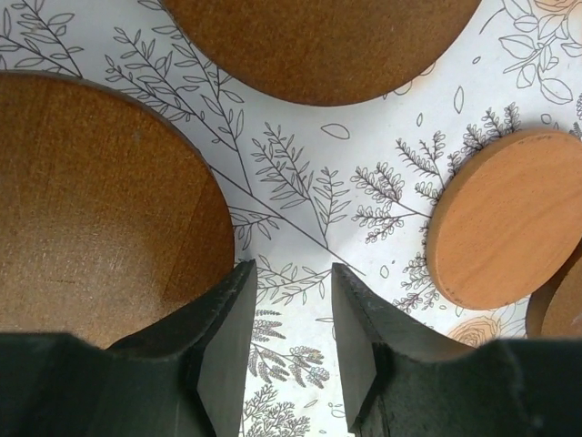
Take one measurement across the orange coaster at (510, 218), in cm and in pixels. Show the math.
Actual size ≈ 8.8 cm
Opposite edges: (446, 298), (575, 136)
Size in pixels = √((575 − 446)² + (298 − 136)²) = 207 px
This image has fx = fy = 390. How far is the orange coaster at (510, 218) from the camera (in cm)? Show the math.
Distance = focal length × actual size ÷ size in pixels = 390 × 8.8 ÷ 207 = 16.6 cm
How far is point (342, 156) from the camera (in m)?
0.14
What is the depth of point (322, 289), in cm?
16.8
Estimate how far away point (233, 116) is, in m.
0.13
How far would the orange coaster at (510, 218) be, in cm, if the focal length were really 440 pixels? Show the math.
Distance = focal length × actual size ÷ size in pixels = 440 × 8.8 ÷ 207 = 18.7 cm
